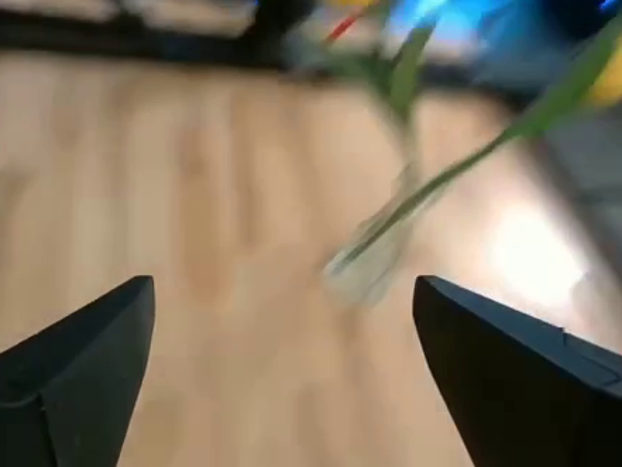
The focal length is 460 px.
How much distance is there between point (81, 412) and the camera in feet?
0.21

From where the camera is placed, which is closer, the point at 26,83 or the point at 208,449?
the point at 208,449

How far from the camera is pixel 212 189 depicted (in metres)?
0.46

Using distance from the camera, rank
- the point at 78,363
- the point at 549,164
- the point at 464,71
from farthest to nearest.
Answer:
the point at 464,71 → the point at 549,164 → the point at 78,363

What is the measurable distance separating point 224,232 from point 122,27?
32.9cm

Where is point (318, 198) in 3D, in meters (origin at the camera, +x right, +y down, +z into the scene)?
(0.006, -0.039, 0.503)

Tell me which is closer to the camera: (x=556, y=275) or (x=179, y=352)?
(x=179, y=352)

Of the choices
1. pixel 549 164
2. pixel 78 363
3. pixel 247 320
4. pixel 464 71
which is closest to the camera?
pixel 78 363

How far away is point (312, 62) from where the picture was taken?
2.070 ft

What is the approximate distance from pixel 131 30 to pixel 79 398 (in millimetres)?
545

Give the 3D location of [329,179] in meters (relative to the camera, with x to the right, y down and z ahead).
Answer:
(0.019, -0.061, 0.526)

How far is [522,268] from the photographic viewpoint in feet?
1.75

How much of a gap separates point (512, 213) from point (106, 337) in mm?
586

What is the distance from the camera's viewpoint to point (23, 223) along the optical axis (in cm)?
37.1

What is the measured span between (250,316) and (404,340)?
141mm

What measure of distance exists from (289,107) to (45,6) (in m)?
0.35

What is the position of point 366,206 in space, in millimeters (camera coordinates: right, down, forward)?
(58, -30, 517)

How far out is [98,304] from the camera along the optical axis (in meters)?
0.08

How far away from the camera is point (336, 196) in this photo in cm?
51.2

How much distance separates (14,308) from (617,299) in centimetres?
60.3

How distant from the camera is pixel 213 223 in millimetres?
438

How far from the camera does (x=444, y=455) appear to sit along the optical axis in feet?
1.23

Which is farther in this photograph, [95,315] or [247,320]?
[247,320]
